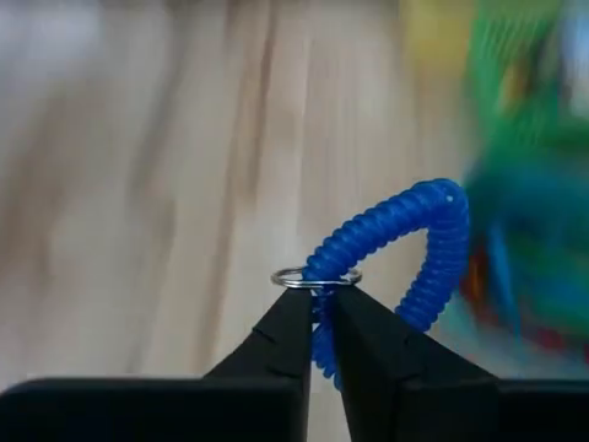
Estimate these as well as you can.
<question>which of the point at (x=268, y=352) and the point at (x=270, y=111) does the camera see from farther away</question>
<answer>point at (x=270, y=111)</answer>
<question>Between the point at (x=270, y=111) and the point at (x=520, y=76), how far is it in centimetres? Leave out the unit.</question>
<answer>18.4</answer>
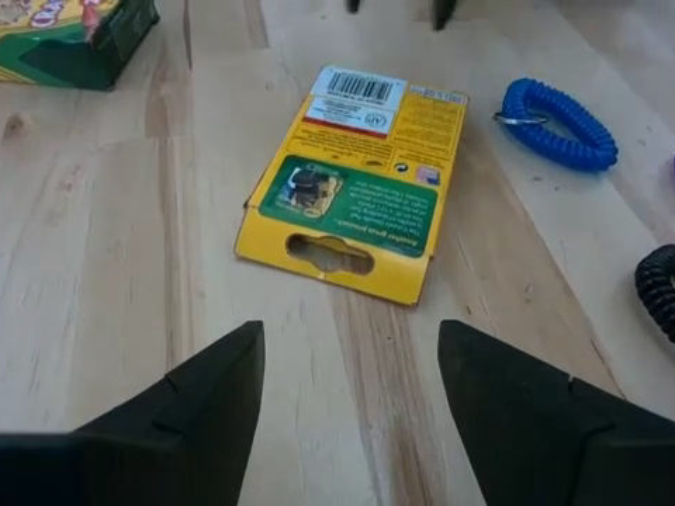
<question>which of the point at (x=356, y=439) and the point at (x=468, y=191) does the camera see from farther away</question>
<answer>point at (x=468, y=191)</answer>
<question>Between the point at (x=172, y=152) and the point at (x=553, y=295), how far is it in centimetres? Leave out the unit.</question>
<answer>16.3</answer>
